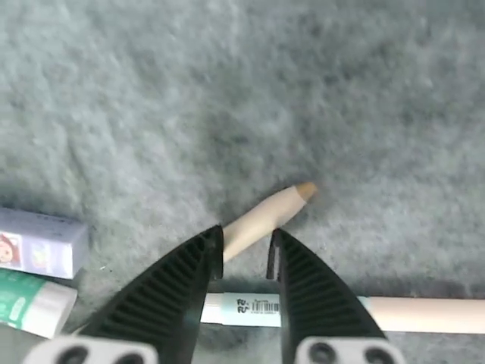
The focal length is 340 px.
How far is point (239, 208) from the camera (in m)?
0.124
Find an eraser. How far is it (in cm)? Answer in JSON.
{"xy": [38, 243], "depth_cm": 11.9}
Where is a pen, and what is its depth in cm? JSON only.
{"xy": [258, 305], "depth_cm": 13.7}
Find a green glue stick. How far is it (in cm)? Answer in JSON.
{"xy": [30, 304], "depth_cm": 13.1}
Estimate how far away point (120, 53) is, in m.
0.106
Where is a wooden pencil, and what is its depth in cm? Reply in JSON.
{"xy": [276, 207], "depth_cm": 12.0}
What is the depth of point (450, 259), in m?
0.129
